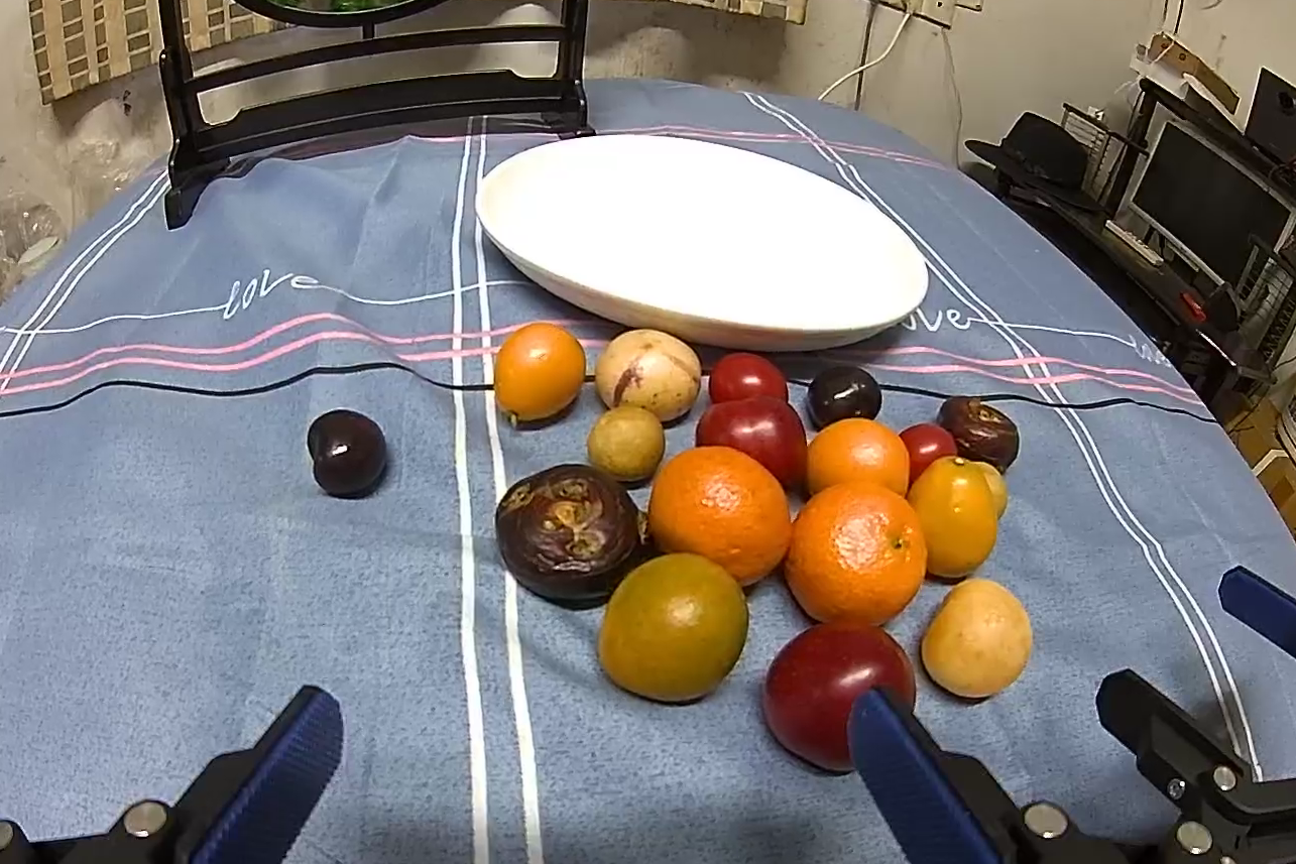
Trimming the picture strip by strip from its bottom, does the black-framed round goldfish screen seen at <366, 3> survive longer than the lone dark plum seen at <346, 451>?
yes
Would a block dropped immediately to the image-left of the dark wrinkled fruit seen at <568, 532> crowd the space between the dark wrinkled fruit seen at <568, 532> and the black-framed round goldfish screen seen at <366, 3>?
yes
Trimming the image upward from its lower edge, which of the black-framed round goldfish screen seen at <366, 3> or the lone dark plum seen at <346, 451> is the last to be trimmed off?
the black-framed round goldfish screen
Imagine a barrier running down the right edge of the frame. Which would be nearer to it sideways, the lone dark plum seen at <346, 451> or the green-orange citrus seen at <673, 627>?
the green-orange citrus
